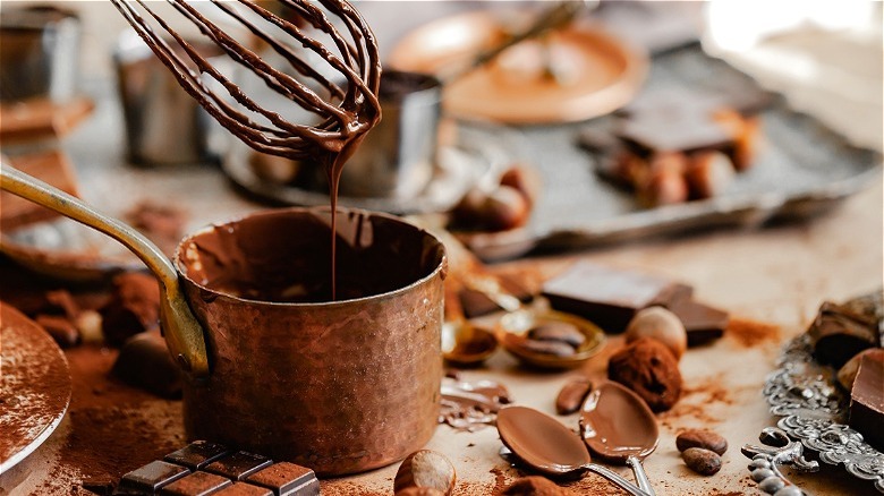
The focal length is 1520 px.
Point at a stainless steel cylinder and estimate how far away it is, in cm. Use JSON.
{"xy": [160, 109], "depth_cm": 90.4}
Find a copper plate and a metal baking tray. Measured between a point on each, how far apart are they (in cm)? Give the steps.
Copper plate: pixel (524, 70), depth ≈ 104.5 cm
Metal baking tray: pixel (749, 199), depth ≈ 84.9 cm
Gap in the image plane ≈ 14.9 cm
Depth gap = 104.5 - 84.9 = 19.6 cm
Distance = sqrt(gap in the image plane^2 + depth gap^2) = sqrt(14.9^2 + 19.6^2) = 24.6 cm
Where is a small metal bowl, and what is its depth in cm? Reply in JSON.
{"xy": [536, 318], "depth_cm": 73.4}
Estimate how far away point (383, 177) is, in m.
0.85
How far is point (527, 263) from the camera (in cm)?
81.5
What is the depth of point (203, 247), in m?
0.65
